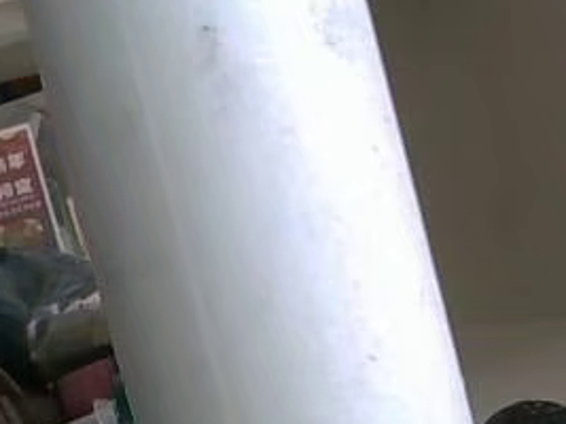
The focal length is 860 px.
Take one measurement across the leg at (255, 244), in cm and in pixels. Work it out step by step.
Real size ~ 2.8 cm
Opposite edges: (101, 284), (417, 203)
Size in pixels = sqrt((417 - 101)**2 + (284 - 203)**2) = 326 px
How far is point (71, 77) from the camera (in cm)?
6.8
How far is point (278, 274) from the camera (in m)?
0.068
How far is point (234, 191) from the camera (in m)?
0.067
